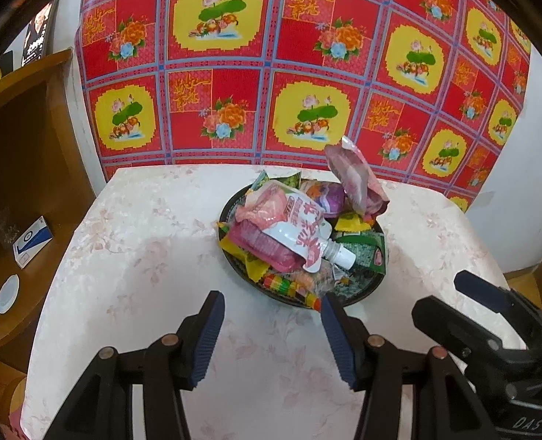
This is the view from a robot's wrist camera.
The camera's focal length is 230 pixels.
The scene depth at the green packet @ x=368, y=252 is 182mm.
In this image, the depth of the round dark plate @ x=360, y=295 is roughly 174mm.
The distance from the round dark plate @ x=360, y=295 to the green packet @ x=368, y=252 is 38mm.
From the lens, the spot at pixel x=377, y=234 is about 199mm away.
In camera coordinates, the spot at pixel x=360, y=107 has a depth of 297mm.
Subtracting the depth of the spot at pixel x=296, y=421 from that of the spot at pixel x=130, y=279 gives 65mm.
